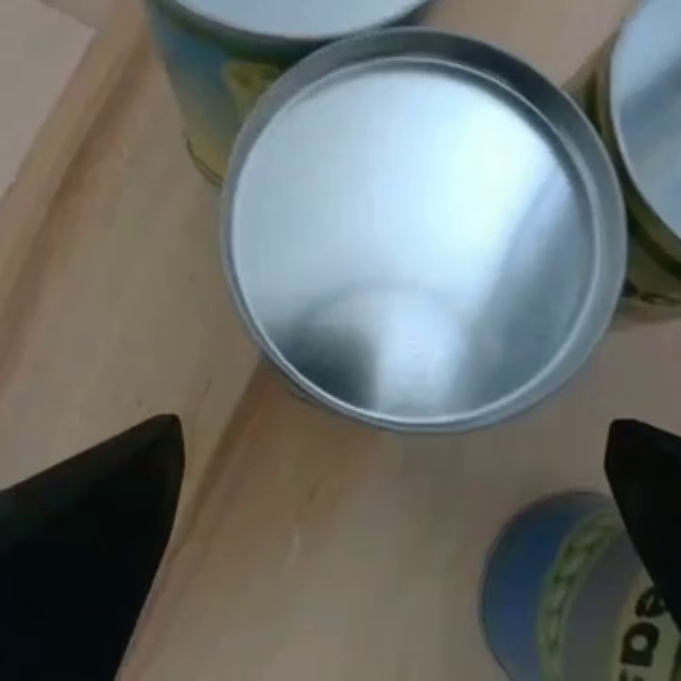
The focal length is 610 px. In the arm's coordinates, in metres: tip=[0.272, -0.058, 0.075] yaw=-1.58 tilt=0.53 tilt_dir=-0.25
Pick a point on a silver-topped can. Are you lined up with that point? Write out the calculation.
Silver-topped can: pixel (426, 214)
Where the gripper would land: (349, 450)
Gap right in the picture ≈ 0.001 m
Gap up in the picture ≈ 0.040 m
Picture right, in the arm's axes = (cos(yaw), sin(yaw)) = (cos(-1.58), sin(-1.58)) = (-0.009, -1.000)
Picture up, in the arm's axes = (-sin(yaw), cos(yaw)) = (1.000, -0.009)
Move = gap right · picture right + gap up · picture up = 0.001 · (-0.009, -1.000) + 0.040 · (1.000, -0.009) = (0.040, -0.001) m
New position = tip + move = (0.272, -0.058) + (0.040, -0.001) = (0.312, -0.059) m
Distance to move = √(0.040² + (-0.001)²) = 0.040 m
Lined up (within 0.02 m)? 0.040 ≥ 0.02, so no
